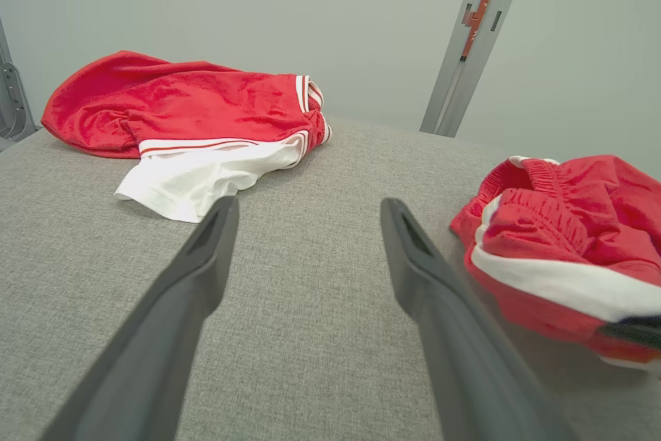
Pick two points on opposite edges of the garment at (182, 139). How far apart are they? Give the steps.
True size ≈ 24.7 cm
Opposite edges: (41, 120), (303, 156)
Size in pixels = √((303 − 41)² + (156 − 120)²) = 264 px
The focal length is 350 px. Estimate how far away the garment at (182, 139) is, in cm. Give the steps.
Depth = focal length × true size / size in pixels = 350 × 24.7 / 264 = 32.7 cm
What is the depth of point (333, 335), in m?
0.203
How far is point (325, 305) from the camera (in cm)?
21.8
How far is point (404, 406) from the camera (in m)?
0.178
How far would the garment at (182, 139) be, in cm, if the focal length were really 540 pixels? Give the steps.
Depth = focal length × true size / size in pixels = 540 × 24.7 / 264 = 50.5 cm
